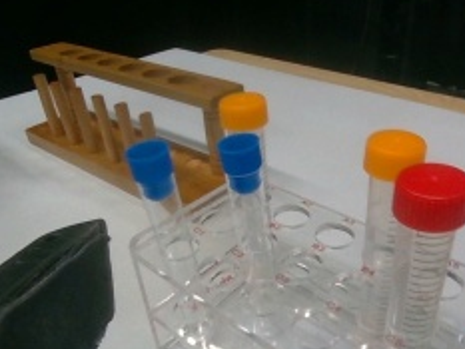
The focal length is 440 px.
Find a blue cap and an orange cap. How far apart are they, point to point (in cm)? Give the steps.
Blue cap: at (148, 154), depth ≈ 16.0 cm
Orange cap: at (396, 150), depth ≈ 14.6 cm
Gap across the image ≈ 8.7 cm
Depth gap = 16.0 - 14.6 = 1.4 cm
Distance = sqrt(gap across the image^2 + depth gap^2) = sqrt(8.7^2 + 1.4^2) = 8.8 cm
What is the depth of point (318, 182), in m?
0.362
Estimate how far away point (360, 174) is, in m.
0.371
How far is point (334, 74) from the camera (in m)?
0.653
